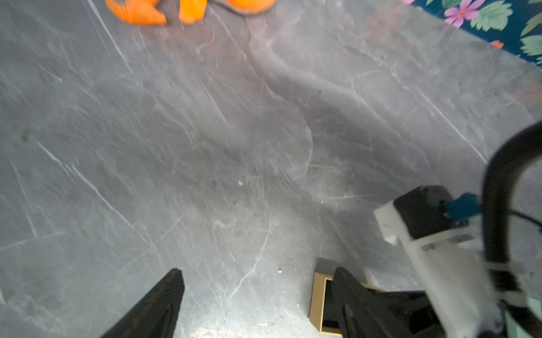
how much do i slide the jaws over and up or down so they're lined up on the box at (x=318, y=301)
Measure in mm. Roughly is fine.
right by 60 millimeters / down by 121 millimeters
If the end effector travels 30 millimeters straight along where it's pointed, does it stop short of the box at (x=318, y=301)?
yes
